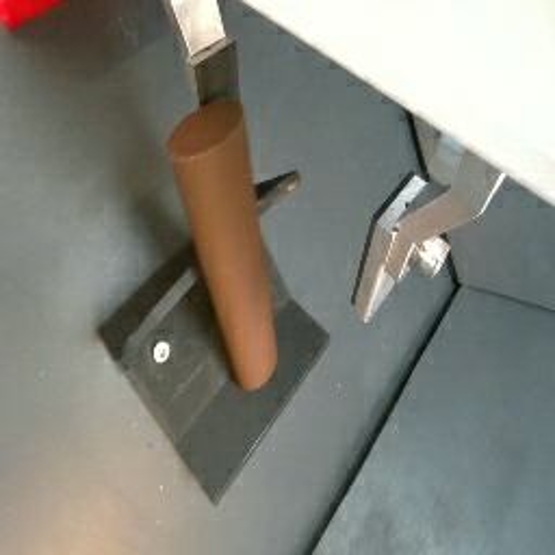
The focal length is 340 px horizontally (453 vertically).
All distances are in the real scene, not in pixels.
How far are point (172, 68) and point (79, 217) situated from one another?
0.313 ft

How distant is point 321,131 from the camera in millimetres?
296

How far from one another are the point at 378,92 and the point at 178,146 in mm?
269

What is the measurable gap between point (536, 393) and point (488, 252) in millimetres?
123

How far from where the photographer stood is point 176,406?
0.742 ft

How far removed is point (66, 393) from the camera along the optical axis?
0.197 meters

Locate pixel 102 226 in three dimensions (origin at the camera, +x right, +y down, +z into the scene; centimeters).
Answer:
(-10.3, -2.3, 20.5)

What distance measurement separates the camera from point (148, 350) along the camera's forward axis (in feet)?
0.705

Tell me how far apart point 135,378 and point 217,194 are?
12.4cm

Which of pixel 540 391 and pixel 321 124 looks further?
pixel 540 391

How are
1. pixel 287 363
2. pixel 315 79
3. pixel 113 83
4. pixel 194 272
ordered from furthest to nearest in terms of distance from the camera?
1. pixel 315 79
2. pixel 287 363
3. pixel 113 83
4. pixel 194 272

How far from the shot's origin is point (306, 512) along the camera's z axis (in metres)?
0.300

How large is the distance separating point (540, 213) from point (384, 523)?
0.294 m

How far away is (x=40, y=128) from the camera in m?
0.187

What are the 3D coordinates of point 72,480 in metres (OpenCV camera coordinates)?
(-0.119, 0.091, 0.200)

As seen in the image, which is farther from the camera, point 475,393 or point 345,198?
point 475,393

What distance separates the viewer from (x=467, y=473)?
1.058 feet

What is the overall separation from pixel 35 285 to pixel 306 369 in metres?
0.175

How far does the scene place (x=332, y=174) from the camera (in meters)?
0.304

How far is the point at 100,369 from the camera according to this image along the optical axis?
0.207m

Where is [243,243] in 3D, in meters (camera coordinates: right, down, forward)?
(-0.013, -0.012, 0.157)

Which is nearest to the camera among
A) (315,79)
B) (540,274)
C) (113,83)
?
(113,83)
